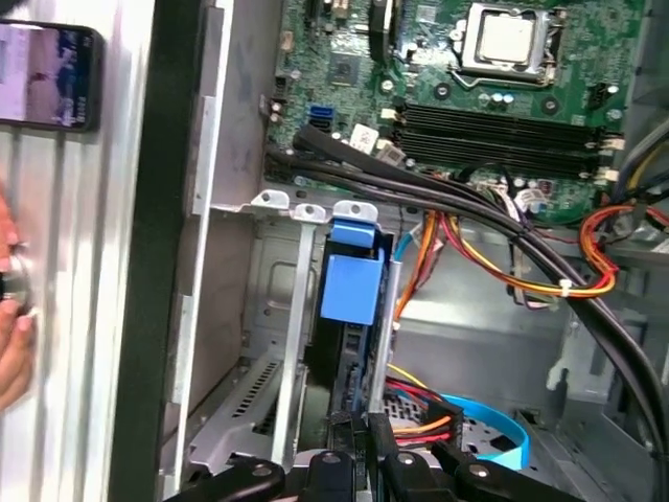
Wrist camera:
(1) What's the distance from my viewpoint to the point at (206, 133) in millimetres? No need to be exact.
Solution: 157 mm
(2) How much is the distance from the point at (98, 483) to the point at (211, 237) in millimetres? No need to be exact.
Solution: 277 mm
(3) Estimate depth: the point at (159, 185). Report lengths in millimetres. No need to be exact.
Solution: 153 mm
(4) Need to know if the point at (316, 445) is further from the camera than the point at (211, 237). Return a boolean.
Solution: false
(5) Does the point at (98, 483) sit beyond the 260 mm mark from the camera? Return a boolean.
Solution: true
